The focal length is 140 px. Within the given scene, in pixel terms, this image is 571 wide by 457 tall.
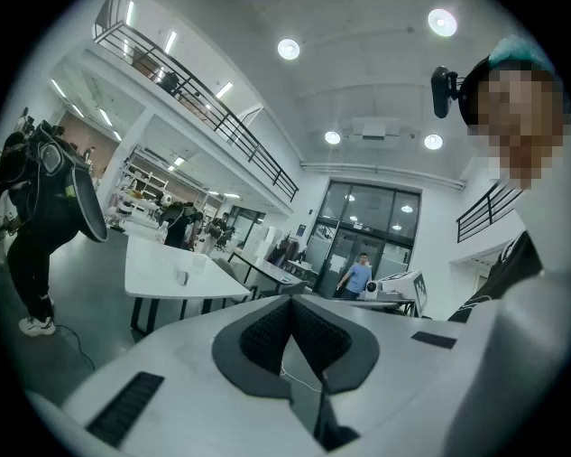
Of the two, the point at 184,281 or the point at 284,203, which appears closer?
the point at 184,281

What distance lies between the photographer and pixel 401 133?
2.647 metres

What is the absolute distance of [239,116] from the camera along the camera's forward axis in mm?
4308

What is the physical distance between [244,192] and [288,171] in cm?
198.1

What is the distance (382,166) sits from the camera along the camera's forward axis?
3848 mm

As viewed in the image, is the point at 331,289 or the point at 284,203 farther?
the point at 284,203

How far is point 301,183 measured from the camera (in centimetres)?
583.8

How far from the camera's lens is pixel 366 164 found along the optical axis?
4.108m

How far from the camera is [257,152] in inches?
153.07

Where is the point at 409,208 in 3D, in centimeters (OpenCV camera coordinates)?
(418.8, -69.0, 361.4)

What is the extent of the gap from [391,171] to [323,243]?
350.0 centimetres

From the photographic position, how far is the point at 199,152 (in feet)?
10.142

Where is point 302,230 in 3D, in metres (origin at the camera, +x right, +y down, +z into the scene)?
(0.644, 0.085, 5.091)

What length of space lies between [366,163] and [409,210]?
7.586 feet

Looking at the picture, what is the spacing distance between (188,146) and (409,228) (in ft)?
23.286

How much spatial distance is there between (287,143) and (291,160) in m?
0.701

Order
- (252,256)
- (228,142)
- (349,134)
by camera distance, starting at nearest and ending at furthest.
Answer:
(252,256), (228,142), (349,134)

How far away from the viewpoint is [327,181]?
5306 millimetres

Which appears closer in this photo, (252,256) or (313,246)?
(252,256)

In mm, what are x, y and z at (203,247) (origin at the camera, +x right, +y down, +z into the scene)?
(-2425, 573, 3680)

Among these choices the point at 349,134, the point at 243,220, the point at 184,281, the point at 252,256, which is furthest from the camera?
the point at 243,220

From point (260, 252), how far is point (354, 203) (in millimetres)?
4006

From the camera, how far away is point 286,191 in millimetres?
5325
